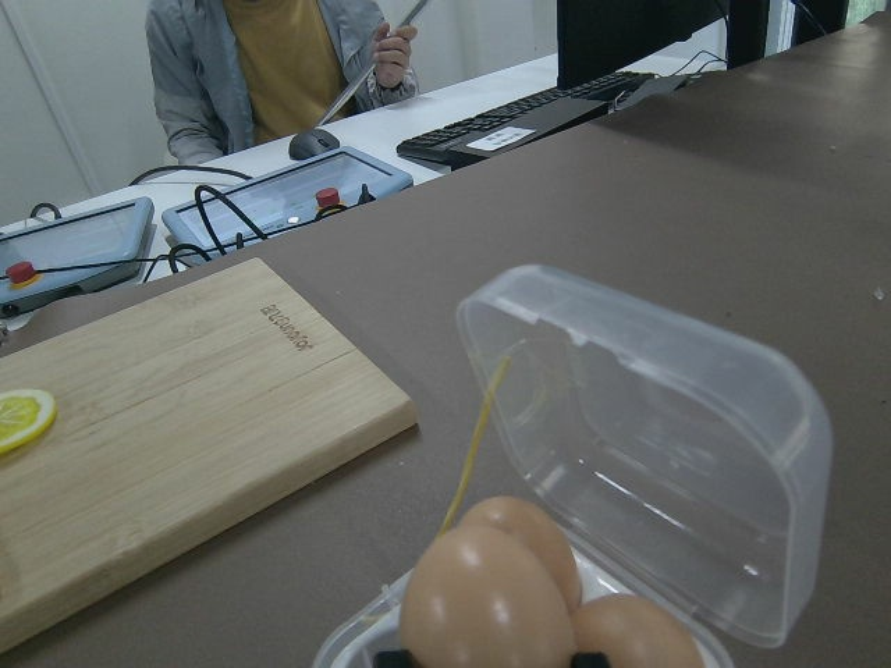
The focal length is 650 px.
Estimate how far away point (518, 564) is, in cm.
15.2
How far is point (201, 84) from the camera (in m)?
1.345
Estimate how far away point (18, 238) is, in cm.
92.9
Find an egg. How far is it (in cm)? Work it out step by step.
Position in the image: (483, 606)
Edges: (404, 596), (561, 596)
Apparent span = 561 - 404 = 157 px
Real span ≈ 3.7 cm
Depth = focal length * real span / apparent span = 650 * 3.7 / 157 = 15.3 cm
